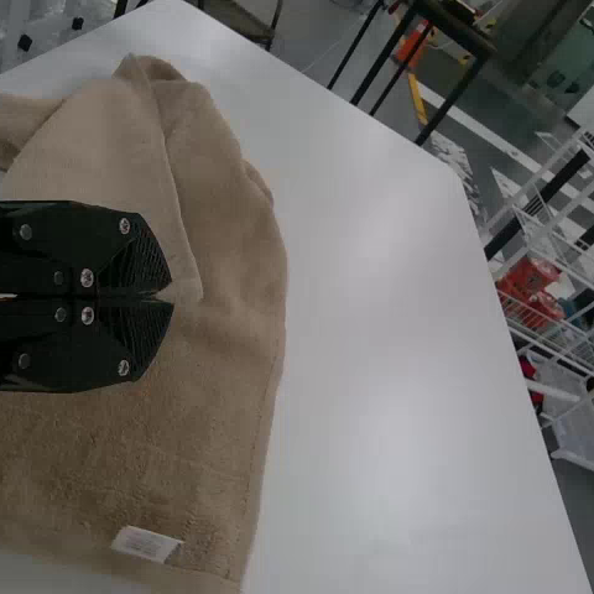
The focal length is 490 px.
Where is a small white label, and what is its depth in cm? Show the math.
Pixel: (147, 543)
Opposite edges: (116, 536), (172, 551)
Size in the image = sqrt((172 - 116)^2 + (551 - 536)^2) = 58 px
True size ≈ 2.7 cm
Depth = focal length * true size / size in the image = 490 * 2.7 / 58 = 22.8 cm
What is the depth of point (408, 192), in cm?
74.7
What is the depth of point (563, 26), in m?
7.11
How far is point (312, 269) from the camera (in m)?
0.48
